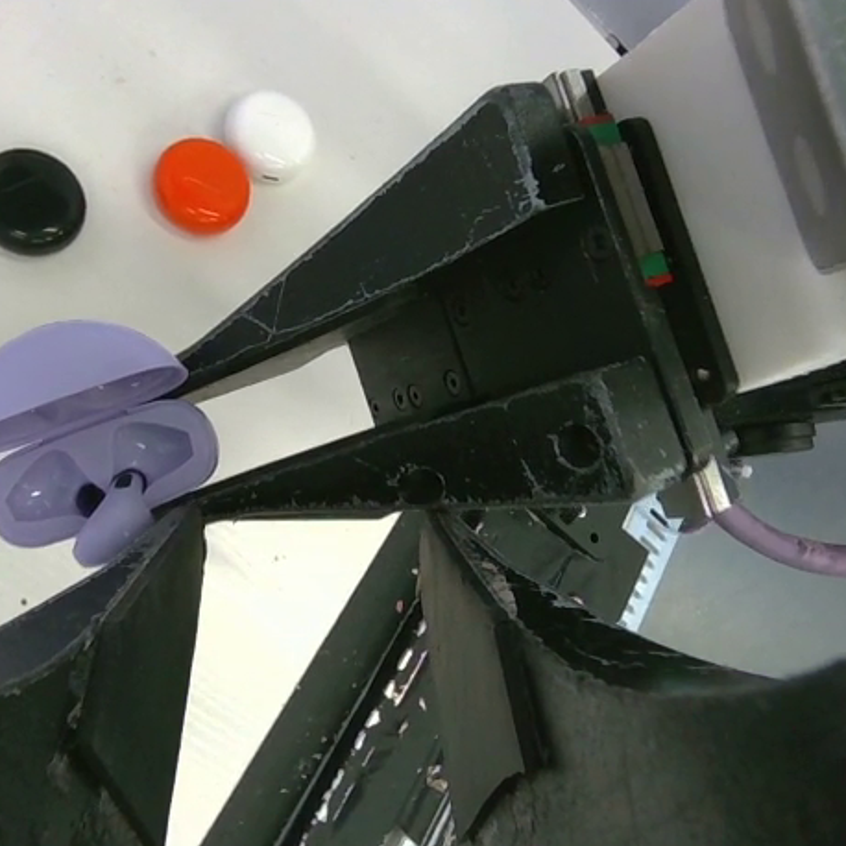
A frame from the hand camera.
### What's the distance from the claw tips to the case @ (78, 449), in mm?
49 mm

